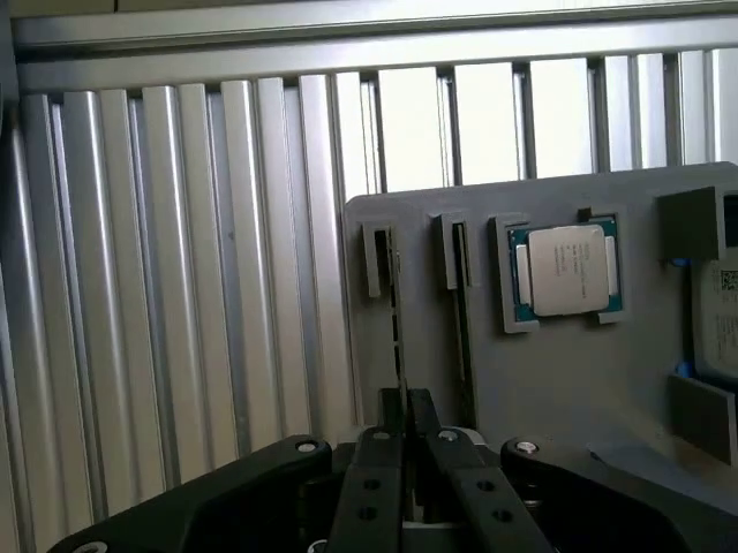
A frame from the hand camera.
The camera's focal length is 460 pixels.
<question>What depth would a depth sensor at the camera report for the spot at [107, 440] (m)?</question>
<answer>~0.231 metres</answer>
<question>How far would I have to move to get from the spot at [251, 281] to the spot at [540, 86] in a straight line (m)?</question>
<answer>~0.178 metres</answer>
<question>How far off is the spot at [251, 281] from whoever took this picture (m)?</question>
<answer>~0.231 metres</answer>
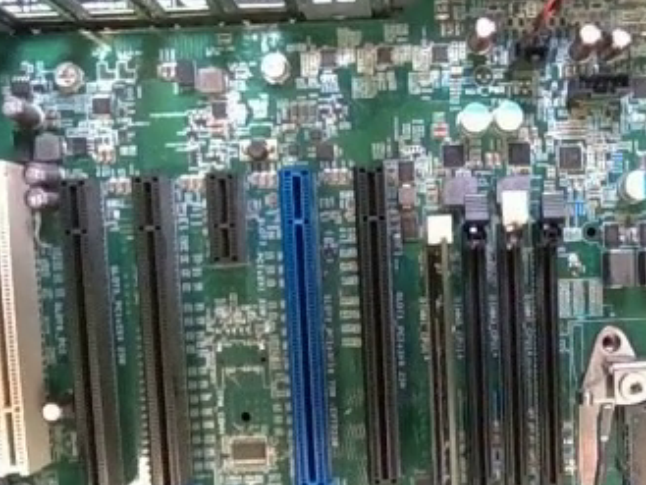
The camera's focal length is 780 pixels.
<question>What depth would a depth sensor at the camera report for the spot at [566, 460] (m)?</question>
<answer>~0.215 metres</answer>
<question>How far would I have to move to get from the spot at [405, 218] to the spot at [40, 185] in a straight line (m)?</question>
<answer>~0.102 metres</answer>
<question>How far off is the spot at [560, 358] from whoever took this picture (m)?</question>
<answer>~0.218 metres</answer>
